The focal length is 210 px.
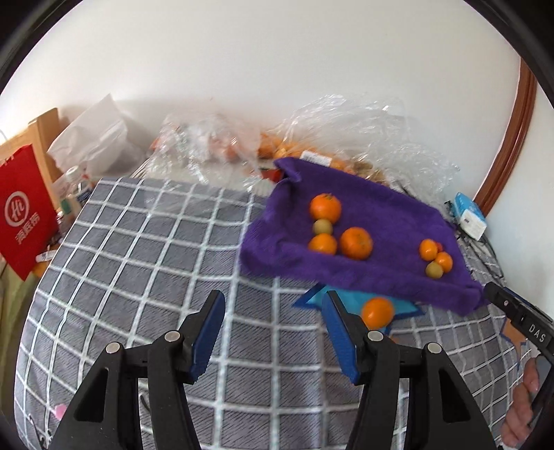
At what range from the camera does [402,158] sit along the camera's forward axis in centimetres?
38.4

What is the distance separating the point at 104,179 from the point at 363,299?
1.327 feet

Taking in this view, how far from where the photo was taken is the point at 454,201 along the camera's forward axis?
48.0cm

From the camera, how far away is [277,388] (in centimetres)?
13.9

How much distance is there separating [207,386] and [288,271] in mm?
133

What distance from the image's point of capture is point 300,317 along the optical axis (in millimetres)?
189

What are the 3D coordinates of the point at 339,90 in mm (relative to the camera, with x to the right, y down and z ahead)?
(142, -322, 359)

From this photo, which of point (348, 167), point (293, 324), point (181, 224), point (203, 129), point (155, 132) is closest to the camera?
point (293, 324)

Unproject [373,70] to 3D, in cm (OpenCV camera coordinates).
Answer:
(21.6, -36.9, 31.2)

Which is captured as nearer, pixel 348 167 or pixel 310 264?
pixel 310 264

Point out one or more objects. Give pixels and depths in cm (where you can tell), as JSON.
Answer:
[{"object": "purple towel", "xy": [381, 221], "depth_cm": 31.7}, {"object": "red paper bag", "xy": [24, 211]}, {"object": "loose orange", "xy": [377, 313], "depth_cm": 17.9}]

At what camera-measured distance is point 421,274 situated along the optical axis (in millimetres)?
250

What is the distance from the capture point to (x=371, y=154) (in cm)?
39.3

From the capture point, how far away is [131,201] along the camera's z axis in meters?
0.244

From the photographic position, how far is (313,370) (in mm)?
153

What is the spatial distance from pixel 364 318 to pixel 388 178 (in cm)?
30.4

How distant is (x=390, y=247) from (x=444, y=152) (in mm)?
413

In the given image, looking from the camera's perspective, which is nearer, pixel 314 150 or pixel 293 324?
pixel 293 324
